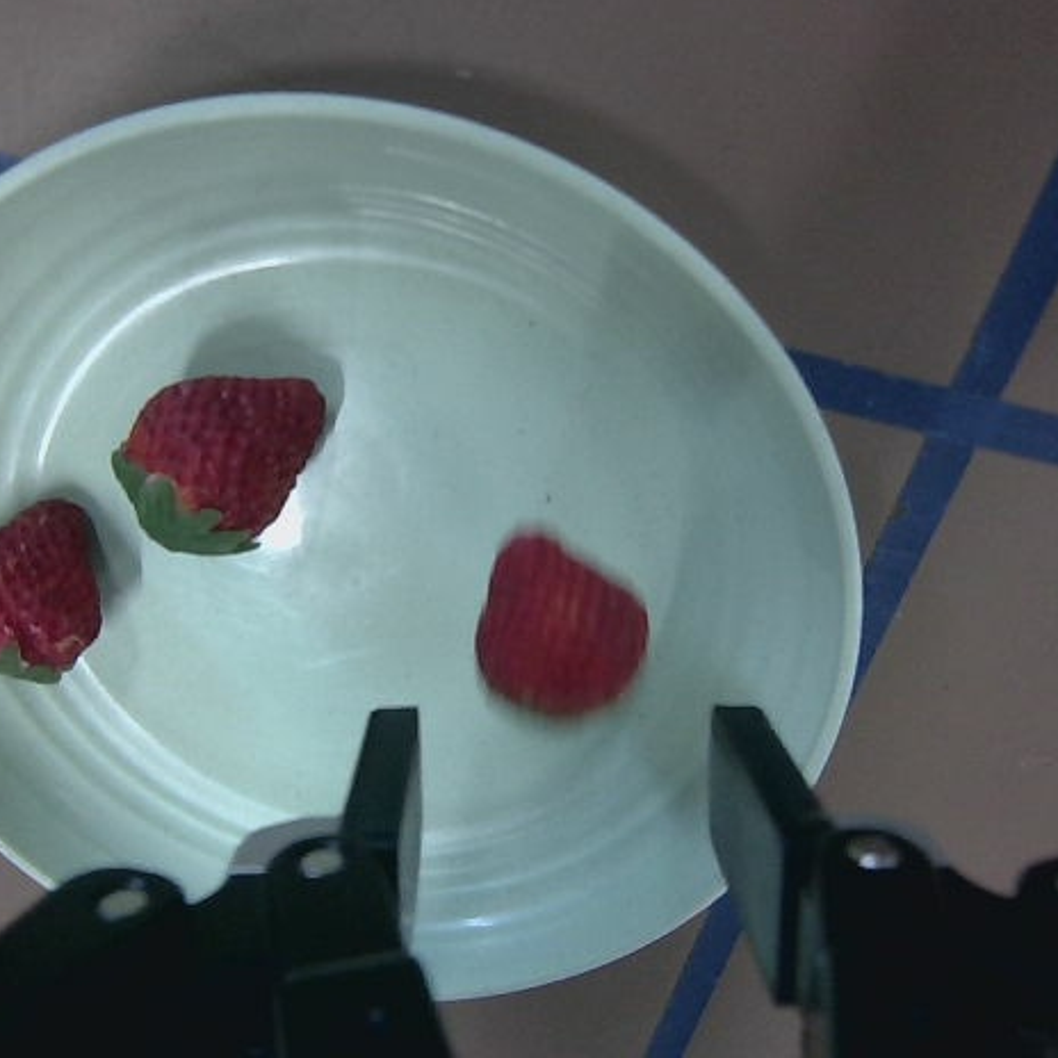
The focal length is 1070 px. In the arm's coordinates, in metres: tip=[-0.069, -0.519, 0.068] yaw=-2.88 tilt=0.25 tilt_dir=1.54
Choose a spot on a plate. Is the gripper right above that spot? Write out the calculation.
Plate: at (527, 356)
Spot straight below the gripper: (577, 570)
Gap right in the image ≈ -0.010 m
Gap up in the image ≈ 0.044 m
Image right, in the arm's axes = (cos(yaw), sin(yaw)) = (cos(-2.88), sin(-2.88)) = (-0.966, -0.259)
Image up, in the arm's axes = (-sin(yaw), cos(yaw)) = (0.259, -0.966)
Move = gap right × image right + gap up × image up = -0.010 × (-0.966, -0.259) + 0.044 × (0.259, -0.966) = (0.021, -0.040) m
Target = tip + move = (-0.069, -0.519) + (0.021, -0.040) = (-0.048, -0.559) m
Distance to move = √(0.021² + (-0.040)²) = 0.045 m
Lined up (within 0.02 m)? 0.045 ≥ 0.02, so no
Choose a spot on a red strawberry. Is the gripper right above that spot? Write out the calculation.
Red strawberry: at (562, 630)
Spot straight below the gripper: (577, 570)
Gap right in the image ≈ -0.003 m
Gap up in the image ≈ -0.011 m
Image right, in the arm's axes = (cos(yaw), sin(yaw)) = (cos(-2.88), sin(-2.88)) = (-0.966, -0.259)
Image up, in the arm's axes = (-sin(yaw), cos(yaw)) = (0.259, -0.966)
Move = gap right × image right + gap up × image up = -0.003 × (-0.966, -0.259) + (-0.011) × (0.259, -0.966) = (0.000, 0.011) m
Target = tip + move = (-0.069, -0.519) + (0.000, 0.011) = (-0.069, -0.508) m
Distance to move = √(0.000² + 0.011²) = 0.011 m
Lined up (within 0.02 m)? 0.011 < 0.02, so yes
